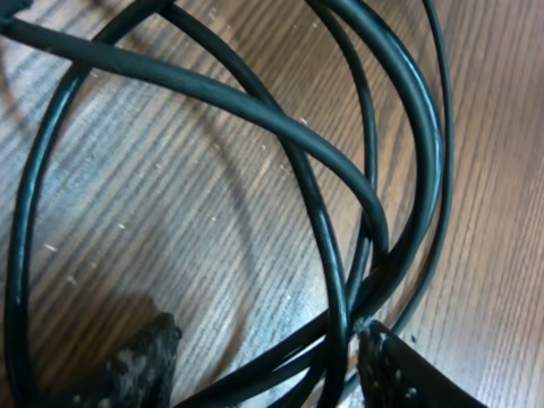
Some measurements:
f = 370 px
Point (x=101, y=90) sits 4 inches from the camera.
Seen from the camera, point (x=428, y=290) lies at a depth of 7 inches.
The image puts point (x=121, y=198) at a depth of 4 inches.
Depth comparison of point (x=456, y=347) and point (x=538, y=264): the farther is point (x=538, y=264).
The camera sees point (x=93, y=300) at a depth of 4 inches.
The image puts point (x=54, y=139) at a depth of 4 inches.
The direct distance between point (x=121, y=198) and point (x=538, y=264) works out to 9 inches.
